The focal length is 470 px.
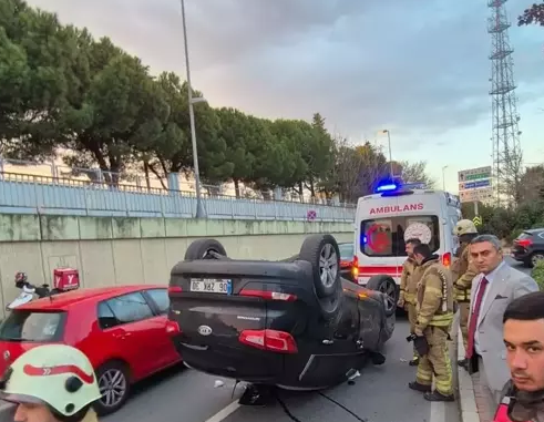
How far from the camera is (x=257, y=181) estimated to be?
135 feet

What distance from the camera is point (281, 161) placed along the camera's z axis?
41.0 m

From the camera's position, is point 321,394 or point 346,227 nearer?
point 321,394

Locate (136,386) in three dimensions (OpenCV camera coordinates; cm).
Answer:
(-183, 237, 626)

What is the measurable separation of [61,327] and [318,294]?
2946 mm

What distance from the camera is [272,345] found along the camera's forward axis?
4.02 meters

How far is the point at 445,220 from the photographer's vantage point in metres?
9.27

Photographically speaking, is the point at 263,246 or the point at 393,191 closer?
the point at 393,191

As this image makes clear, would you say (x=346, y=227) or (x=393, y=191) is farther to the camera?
(x=346, y=227)

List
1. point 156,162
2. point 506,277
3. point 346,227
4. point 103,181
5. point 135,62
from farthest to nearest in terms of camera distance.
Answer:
point 346,227
point 156,162
point 135,62
point 103,181
point 506,277

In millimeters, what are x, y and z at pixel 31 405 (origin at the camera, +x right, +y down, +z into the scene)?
(-876, 711, 1675)

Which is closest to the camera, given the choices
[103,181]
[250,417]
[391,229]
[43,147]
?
[250,417]

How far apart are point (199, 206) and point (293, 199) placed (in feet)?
44.4

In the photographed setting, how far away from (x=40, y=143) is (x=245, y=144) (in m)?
18.9

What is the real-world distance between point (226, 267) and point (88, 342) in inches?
83.5

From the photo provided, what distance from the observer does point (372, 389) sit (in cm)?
570

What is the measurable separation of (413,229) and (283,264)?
5.84 m

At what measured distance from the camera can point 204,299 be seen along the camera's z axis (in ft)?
14.4

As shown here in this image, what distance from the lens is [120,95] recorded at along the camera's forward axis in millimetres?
23351

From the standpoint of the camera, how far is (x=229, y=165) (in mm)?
33440

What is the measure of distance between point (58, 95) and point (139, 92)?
5905 millimetres

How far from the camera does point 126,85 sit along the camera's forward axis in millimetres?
23683

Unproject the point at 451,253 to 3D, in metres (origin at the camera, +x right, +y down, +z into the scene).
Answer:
(3.55, 0.84, 9.41)
